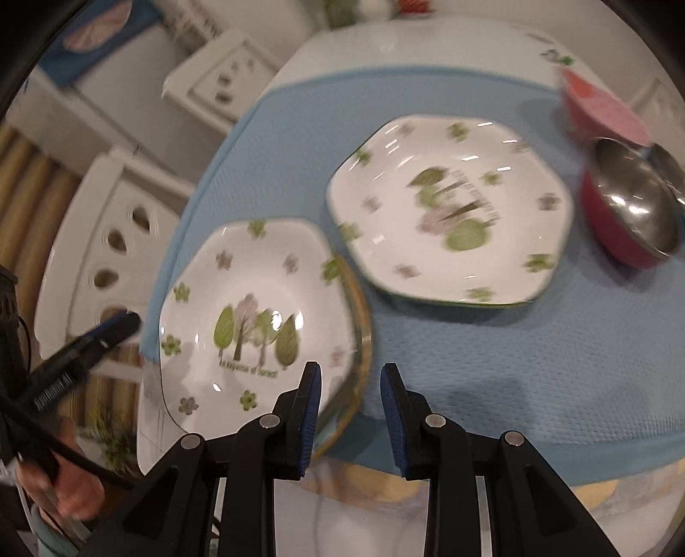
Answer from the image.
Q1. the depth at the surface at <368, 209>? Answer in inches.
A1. around 8.0 inches

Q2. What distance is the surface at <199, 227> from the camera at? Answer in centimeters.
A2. around 28.5 centimeters

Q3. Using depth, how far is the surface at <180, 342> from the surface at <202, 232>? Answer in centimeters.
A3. around 14.7 centimeters

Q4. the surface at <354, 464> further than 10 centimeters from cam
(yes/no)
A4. yes

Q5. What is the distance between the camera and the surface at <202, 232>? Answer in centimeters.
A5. around 28.0 centimeters

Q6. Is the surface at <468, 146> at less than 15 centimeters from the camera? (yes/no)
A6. no

